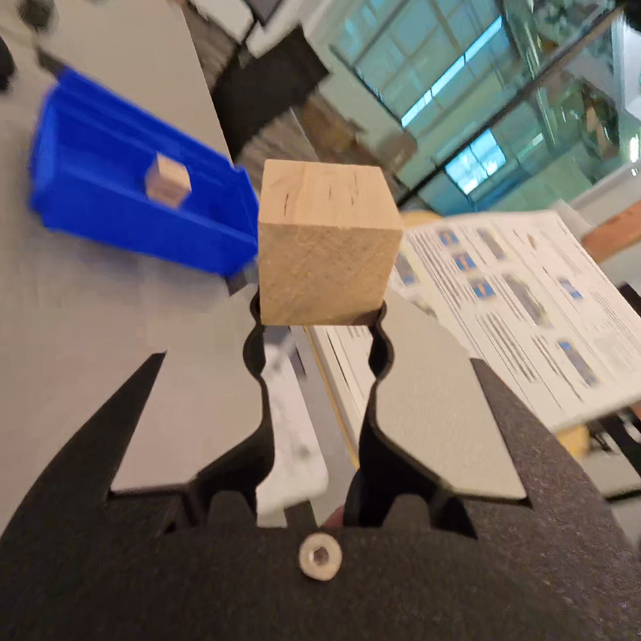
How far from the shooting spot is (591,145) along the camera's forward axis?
4358mm

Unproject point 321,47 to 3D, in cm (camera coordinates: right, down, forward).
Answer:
(1.7, -369.3, 465.4)

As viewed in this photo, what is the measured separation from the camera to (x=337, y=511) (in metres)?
0.451

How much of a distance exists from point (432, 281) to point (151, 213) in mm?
358

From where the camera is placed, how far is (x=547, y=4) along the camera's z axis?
12.836 feet

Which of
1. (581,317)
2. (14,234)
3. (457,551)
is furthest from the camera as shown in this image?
(581,317)

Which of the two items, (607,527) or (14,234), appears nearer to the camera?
(607,527)

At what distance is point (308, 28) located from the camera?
433.5 centimetres

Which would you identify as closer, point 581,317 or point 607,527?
point 607,527

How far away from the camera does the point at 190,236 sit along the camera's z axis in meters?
0.484

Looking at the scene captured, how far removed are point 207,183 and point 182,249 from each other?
7.96 inches

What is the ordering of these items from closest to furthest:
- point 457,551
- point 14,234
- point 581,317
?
point 457,551 < point 14,234 < point 581,317

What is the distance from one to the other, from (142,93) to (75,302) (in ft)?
2.241

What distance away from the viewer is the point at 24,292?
35.5 centimetres

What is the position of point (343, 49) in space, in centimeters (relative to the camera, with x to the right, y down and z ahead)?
(32.4, -384.7, 488.9)

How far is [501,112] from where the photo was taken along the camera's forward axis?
1.551 metres

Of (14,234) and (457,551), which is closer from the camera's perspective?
(457,551)

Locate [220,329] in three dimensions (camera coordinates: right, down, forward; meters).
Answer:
(-0.029, 0.002, 0.100)

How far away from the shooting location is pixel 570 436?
344 mm

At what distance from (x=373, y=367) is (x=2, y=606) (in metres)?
0.090

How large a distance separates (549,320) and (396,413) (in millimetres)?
422

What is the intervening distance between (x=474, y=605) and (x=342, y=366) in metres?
0.320

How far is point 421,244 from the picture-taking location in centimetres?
45.1
